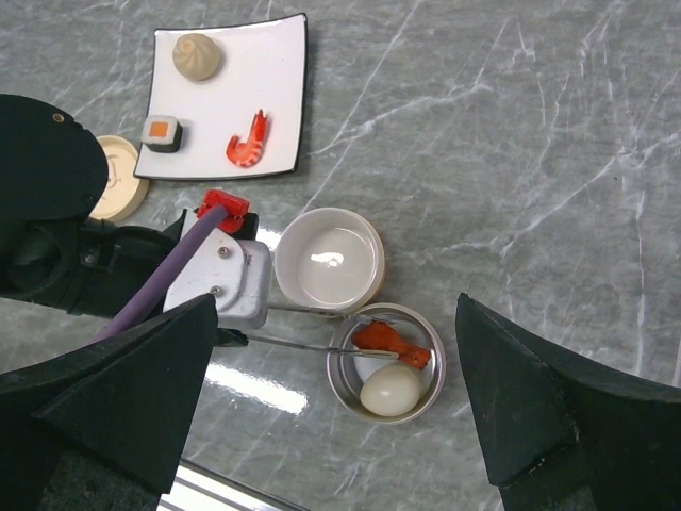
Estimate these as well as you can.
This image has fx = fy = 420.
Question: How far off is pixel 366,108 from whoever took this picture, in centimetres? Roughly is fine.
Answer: 51 centimetres

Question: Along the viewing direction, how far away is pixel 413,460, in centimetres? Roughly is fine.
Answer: 43 centimetres

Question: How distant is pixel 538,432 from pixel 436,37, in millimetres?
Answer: 530 millimetres

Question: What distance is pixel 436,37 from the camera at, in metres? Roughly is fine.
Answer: 0.51 metres

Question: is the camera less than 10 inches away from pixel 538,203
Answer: No

